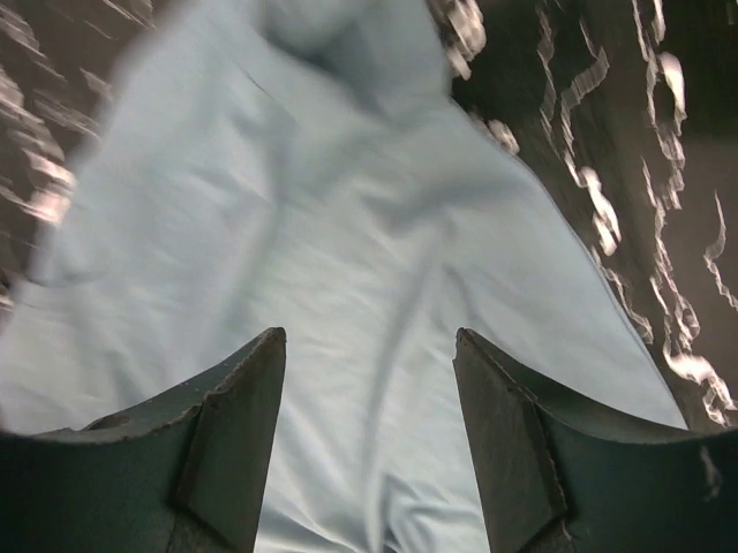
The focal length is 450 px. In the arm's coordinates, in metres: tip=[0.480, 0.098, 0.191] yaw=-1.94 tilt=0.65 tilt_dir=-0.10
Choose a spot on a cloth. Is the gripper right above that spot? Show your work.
Cloth: pixel (288, 173)
Where the gripper would land: (422, 246)
Error right in the picture ≈ -0.096 m
Error up in the picture ≈ 0.052 m
Picture right, in the arm's axes = (cos(yaw), sin(yaw)) = (cos(-1.94), sin(-1.94)) = (-0.361, -0.933)
Picture up, in the arm's axes = (-sin(yaw), cos(yaw)) = (0.933, -0.361)
Move = error right × picture right + error up × picture up = -0.096 × (-0.361, -0.933) + 0.052 × (0.933, -0.361) = (0.083, 0.071) m
Goal = tip + move = (0.480, 0.098) + (0.083, 0.071) = (0.563, 0.169) m
Length of the move = √(0.083² + 0.071²) = 0.109 m
Lined up (within 0.02 m)? 0.109 ≥ 0.02, so no
